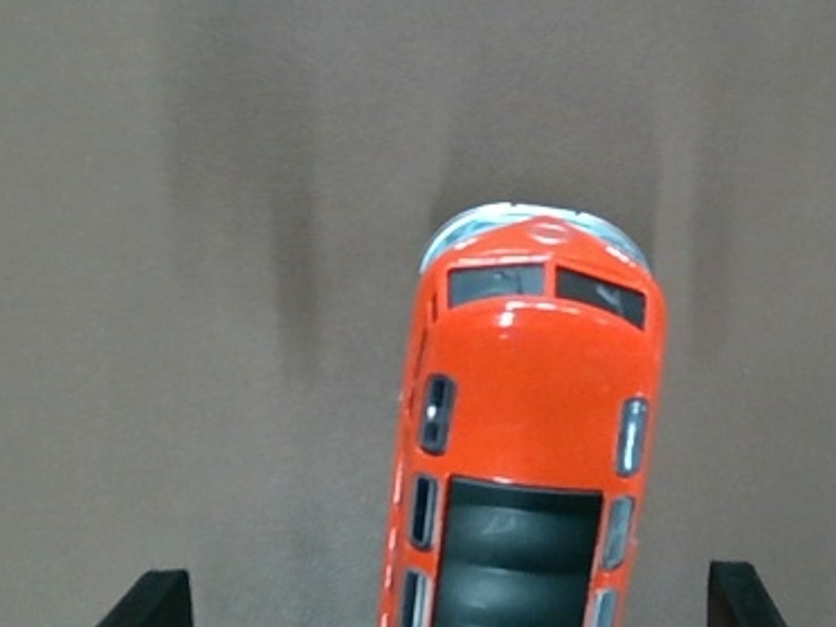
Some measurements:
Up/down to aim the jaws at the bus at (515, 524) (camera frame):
up
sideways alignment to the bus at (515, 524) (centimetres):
right by 1.1
